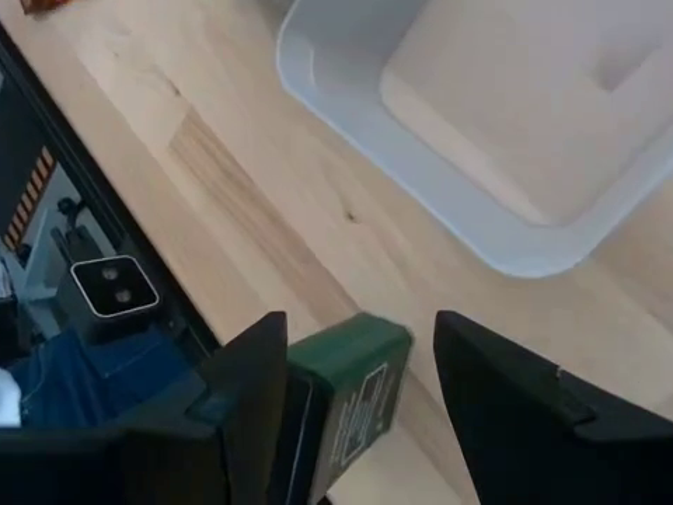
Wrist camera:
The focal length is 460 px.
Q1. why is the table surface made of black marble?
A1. it isn't black marble, it's a light wood surface.

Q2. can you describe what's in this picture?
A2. a dark two-fingered gripper is over a light wooden table, with a green and dark box between its fingers and a pale plastic container nearby.

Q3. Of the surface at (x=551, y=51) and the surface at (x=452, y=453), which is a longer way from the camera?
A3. The surface at (x=452, y=453).

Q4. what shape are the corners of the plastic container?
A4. rounded

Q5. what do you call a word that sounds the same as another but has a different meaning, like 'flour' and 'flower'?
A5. it's called a homophone.

